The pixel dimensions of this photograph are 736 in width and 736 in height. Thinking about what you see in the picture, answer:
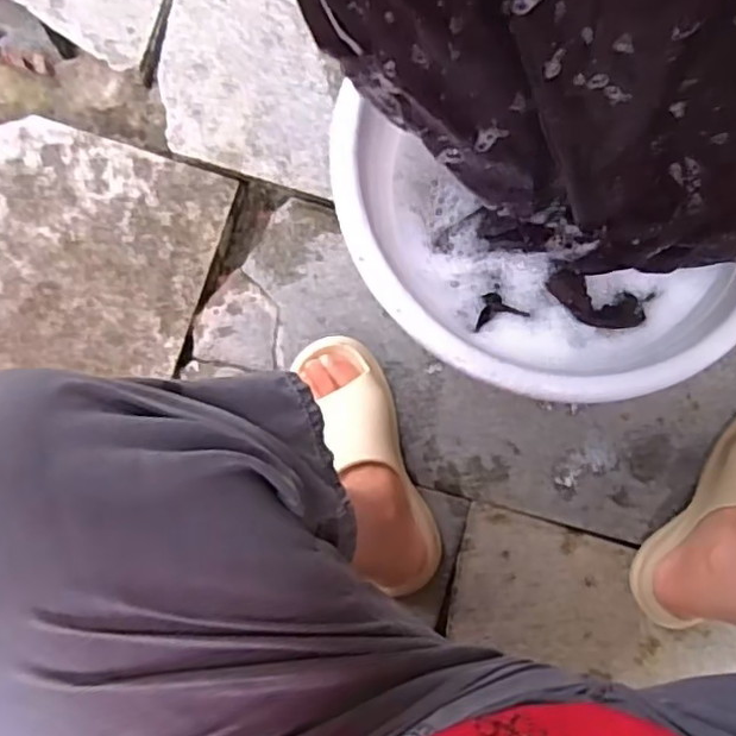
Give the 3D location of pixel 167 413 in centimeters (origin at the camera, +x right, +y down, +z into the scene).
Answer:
(-8.1, 1.9, 33.0)

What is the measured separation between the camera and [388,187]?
2.057ft

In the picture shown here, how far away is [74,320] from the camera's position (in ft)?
2.45

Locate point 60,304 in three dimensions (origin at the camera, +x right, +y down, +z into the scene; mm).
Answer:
(-277, -61, 748)

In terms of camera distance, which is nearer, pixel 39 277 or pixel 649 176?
pixel 649 176

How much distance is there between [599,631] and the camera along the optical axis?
26.34 inches

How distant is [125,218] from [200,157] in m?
0.09

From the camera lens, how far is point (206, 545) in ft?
1.00

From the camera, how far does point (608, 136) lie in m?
0.41

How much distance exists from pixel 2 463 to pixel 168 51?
58.5 cm

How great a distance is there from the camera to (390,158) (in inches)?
24.64

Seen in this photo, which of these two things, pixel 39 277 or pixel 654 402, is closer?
pixel 654 402

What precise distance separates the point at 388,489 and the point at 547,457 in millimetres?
187

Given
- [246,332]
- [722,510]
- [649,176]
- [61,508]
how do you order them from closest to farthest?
[61,508] < [649,176] < [722,510] < [246,332]

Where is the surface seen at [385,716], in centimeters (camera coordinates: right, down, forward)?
(1.4, 18.9, 39.1)

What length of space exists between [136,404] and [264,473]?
6.1cm

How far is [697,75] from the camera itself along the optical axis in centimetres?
35.5

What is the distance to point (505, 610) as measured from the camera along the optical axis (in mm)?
683

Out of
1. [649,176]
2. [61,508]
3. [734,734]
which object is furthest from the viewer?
[649,176]

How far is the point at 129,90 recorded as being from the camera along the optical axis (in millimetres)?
771

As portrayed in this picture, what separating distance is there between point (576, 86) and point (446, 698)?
35.8 centimetres

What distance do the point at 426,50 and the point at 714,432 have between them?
0.50 m
